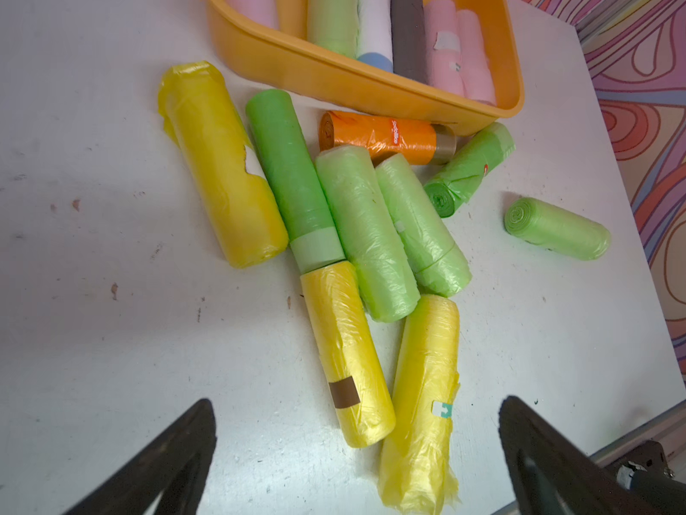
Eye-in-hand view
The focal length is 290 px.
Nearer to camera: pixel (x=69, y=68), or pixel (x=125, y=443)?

pixel (x=125, y=443)

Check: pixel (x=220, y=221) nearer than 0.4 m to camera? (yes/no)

yes

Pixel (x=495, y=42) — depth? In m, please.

0.358

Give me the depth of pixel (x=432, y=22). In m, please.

0.334

